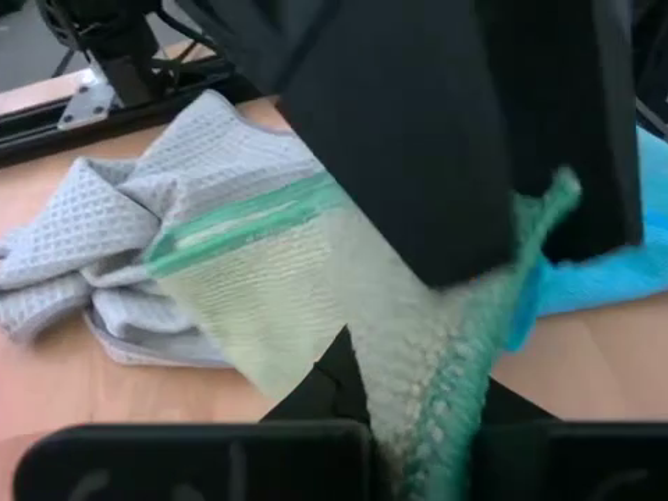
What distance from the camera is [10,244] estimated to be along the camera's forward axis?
31.9 centimetres

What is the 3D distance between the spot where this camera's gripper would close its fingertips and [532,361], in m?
0.12

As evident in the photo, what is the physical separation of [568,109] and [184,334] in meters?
0.23

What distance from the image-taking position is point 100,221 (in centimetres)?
26.9

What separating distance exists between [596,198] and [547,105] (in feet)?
0.05

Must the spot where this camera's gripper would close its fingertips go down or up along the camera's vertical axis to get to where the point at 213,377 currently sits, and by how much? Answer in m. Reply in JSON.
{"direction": "down", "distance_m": 0.047}

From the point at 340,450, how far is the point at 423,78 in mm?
34

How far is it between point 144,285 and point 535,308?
213 millimetres

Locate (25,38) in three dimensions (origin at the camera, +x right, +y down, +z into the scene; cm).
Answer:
(-230.7, -158.7, 337.1)

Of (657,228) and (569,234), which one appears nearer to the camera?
(569,234)

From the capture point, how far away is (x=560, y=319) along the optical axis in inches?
8.34

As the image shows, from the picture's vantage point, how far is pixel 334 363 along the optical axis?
76 millimetres

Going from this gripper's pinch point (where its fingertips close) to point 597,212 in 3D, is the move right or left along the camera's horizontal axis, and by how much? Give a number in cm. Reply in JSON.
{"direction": "right", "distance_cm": 2.6}

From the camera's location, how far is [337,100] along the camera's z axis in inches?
1.89

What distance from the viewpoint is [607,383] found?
188 mm

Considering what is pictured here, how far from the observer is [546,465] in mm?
37

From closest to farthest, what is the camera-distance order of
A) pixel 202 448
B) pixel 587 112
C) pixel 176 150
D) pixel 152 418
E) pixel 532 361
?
1. pixel 202 448
2. pixel 587 112
3. pixel 532 361
4. pixel 152 418
5. pixel 176 150

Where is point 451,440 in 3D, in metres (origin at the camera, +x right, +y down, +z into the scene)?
(0.015, 0.024, 0.057)

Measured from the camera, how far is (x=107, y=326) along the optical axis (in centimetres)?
25.3

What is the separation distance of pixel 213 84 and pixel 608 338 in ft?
1.22

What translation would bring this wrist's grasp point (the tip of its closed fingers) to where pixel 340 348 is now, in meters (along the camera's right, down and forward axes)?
(-0.010, -0.002, -0.027)

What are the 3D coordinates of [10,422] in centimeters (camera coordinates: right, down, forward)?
(-17.9, 9.5, 24.8)

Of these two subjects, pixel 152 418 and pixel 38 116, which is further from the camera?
pixel 38 116

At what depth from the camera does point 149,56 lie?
1.345ft

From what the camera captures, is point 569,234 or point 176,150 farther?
point 176,150

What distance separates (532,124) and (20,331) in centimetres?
29.8

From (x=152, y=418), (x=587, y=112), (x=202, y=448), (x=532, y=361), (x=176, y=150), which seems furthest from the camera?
(x=176, y=150)
